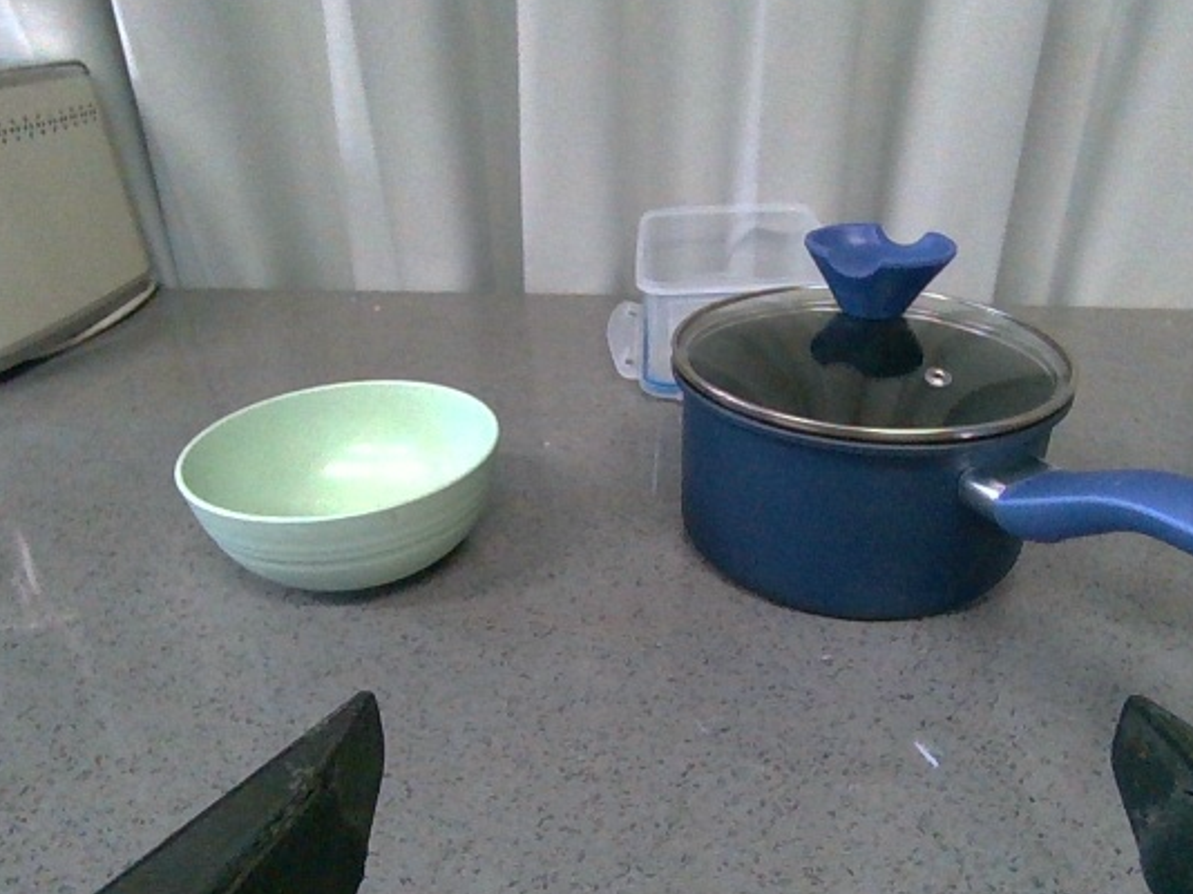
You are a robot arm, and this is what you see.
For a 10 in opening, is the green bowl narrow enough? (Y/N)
Y.
